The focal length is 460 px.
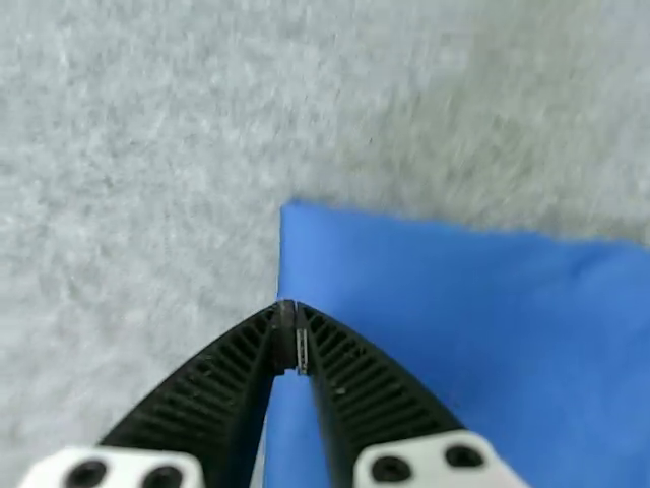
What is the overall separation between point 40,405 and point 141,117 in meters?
0.125

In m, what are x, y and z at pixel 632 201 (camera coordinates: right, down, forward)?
(0.141, -0.015, 0.204)

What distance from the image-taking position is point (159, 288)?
18.9 cm

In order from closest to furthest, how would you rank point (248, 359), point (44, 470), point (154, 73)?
point (44, 470)
point (248, 359)
point (154, 73)

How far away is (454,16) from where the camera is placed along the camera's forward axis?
18.6 cm

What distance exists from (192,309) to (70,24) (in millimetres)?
117

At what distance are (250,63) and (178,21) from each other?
3.0 centimetres

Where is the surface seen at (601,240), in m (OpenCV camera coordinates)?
(0.127, 0.002, 0.205)

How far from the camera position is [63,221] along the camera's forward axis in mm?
181

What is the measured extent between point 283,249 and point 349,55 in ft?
0.267

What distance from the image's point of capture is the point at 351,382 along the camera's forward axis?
3.70 inches

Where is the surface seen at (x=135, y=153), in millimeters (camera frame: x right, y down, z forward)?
(-69, -33, 181)

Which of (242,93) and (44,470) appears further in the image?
(242,93)

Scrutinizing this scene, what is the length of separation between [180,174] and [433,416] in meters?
0.137

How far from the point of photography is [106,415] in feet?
0.637

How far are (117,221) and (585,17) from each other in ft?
0.683

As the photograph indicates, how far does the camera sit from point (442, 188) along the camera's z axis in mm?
195

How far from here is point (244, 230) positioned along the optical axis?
0.620ft

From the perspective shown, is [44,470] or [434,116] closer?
[44,470]

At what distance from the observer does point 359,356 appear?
10.3 centimetres

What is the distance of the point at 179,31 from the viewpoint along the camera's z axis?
0.578 feet

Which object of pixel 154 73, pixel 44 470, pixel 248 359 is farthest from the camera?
pixel 154 73

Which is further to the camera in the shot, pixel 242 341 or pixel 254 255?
pixel 254 255
